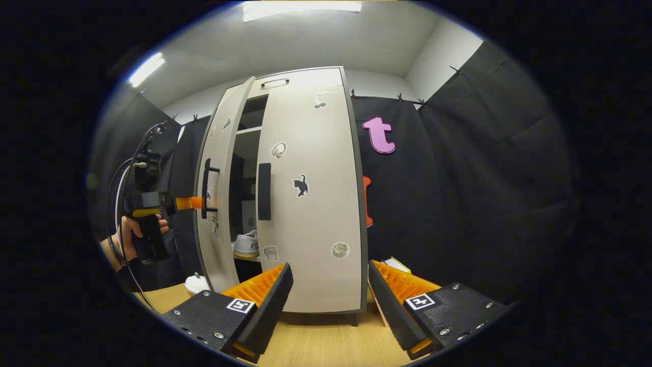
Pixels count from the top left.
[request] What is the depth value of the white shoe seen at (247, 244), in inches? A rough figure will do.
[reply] Around 16 in.
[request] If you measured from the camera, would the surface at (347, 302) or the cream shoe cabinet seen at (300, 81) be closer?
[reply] The surface at (347, 302) is in front.
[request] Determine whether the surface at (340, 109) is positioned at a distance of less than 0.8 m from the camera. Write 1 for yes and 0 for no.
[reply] 1
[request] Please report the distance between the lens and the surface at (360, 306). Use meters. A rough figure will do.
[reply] Roughly 0.33 m from the viewpoint.
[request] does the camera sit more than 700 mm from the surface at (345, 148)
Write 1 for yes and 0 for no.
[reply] 0
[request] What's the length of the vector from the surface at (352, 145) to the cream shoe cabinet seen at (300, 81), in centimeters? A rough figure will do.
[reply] It's about 40 cm.
